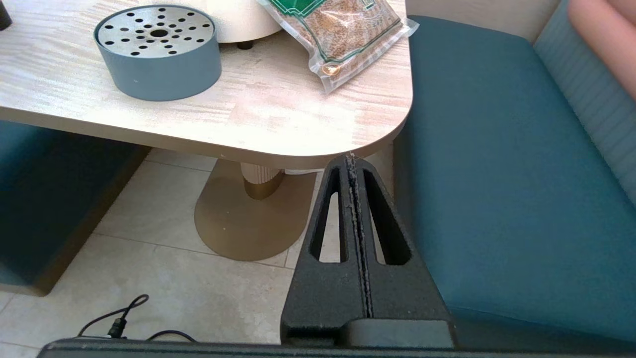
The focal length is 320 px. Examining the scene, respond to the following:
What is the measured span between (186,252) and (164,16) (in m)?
0.743

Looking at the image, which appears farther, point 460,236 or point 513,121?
point 513,121

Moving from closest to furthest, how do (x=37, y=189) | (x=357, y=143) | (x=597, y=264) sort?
(x=357, y=143) → (x=597, y=264) → (x=37, y=189)

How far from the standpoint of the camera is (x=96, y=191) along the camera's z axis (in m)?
0.917

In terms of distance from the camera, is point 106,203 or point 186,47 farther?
point 106,203

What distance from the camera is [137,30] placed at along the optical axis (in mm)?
336

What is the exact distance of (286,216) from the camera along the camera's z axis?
1.039 m

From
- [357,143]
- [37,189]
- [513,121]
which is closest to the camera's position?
[357,143]

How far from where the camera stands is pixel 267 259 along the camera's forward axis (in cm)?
94.8

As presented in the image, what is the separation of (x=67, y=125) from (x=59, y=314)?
78.1cm

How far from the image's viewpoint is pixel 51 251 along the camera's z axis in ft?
2.648

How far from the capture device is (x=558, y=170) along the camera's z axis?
74.9 cm

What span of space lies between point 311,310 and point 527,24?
147.2 centimetres

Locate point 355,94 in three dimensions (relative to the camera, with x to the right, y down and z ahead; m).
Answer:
(0.042, -0.103, 0.374)

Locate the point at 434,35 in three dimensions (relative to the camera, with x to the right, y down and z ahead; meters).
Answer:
(0.409, -0.525, 1.127)

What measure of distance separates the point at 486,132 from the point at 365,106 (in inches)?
23.31

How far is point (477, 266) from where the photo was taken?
0.576 meters

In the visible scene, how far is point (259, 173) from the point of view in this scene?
994mm

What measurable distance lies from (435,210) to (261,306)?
532 mm

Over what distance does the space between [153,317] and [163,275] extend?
0.382 feet

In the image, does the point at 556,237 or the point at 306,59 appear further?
the point at 556,237

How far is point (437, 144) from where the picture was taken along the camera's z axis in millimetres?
768

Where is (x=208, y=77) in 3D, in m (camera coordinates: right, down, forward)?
(-0.123, -0.116, 0.351)
